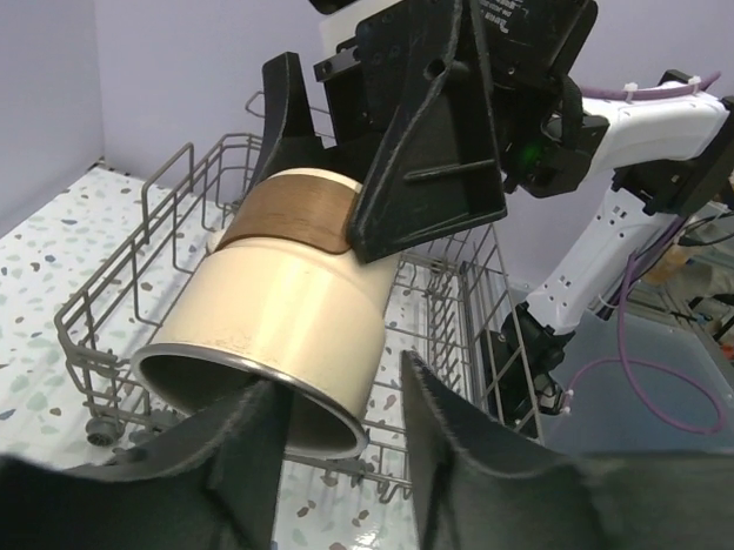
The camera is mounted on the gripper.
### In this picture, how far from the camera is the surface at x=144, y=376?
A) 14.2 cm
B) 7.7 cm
A

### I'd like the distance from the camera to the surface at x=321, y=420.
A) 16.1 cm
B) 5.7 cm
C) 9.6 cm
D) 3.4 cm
A

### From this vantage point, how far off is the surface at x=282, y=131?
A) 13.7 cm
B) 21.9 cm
B

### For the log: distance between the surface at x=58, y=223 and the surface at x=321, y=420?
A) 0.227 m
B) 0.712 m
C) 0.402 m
B

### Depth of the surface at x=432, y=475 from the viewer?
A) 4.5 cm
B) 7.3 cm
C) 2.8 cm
B

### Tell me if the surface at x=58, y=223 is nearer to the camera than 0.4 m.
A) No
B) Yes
A

